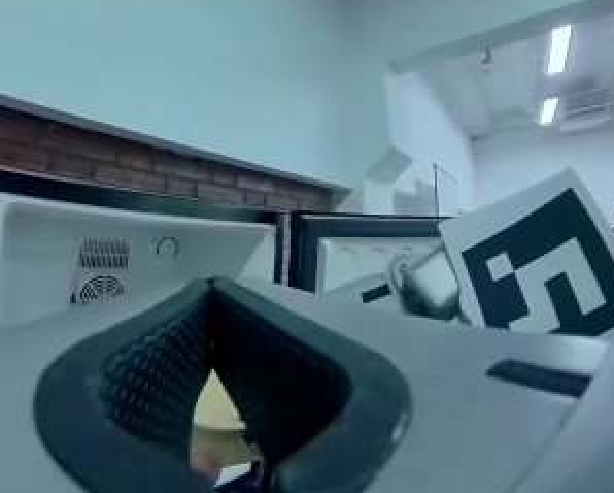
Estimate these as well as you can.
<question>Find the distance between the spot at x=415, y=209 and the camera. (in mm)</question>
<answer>Roughly 2579 mm</answer>
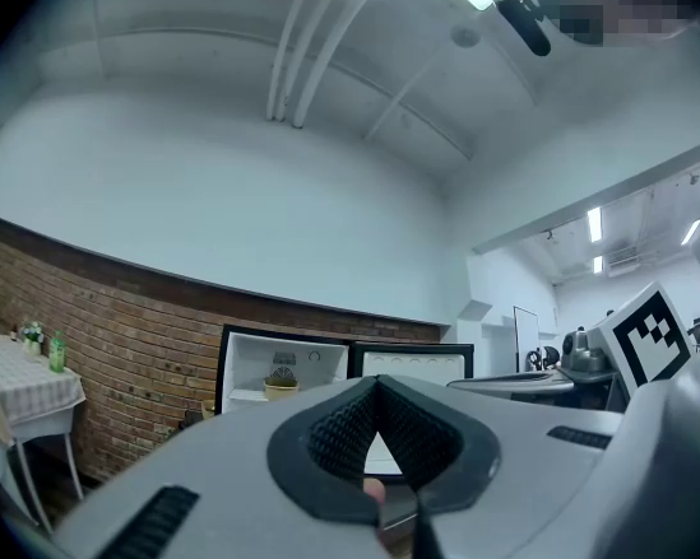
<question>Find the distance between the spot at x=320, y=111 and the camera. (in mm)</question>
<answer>Roughly 1537 mm</answer>
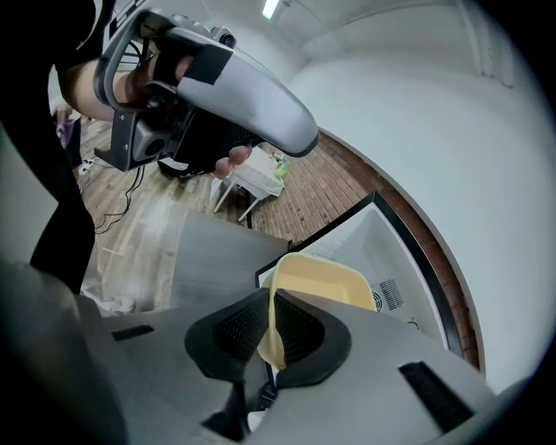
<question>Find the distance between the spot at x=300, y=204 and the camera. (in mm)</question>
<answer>Roughly 1157 mm</answer>
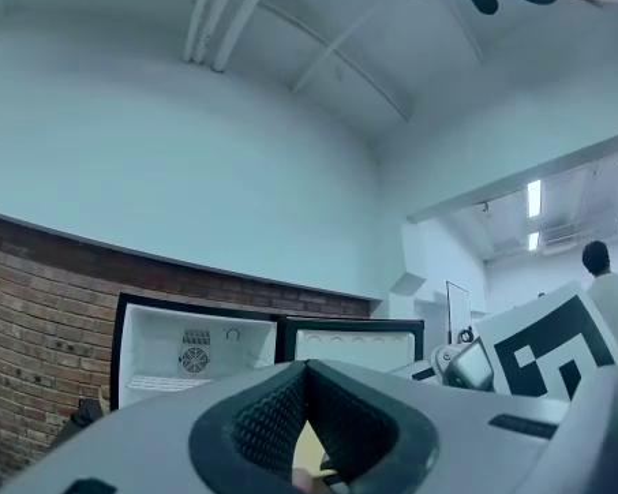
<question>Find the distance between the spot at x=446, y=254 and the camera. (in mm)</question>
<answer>Roughly 2832 mm</answer>
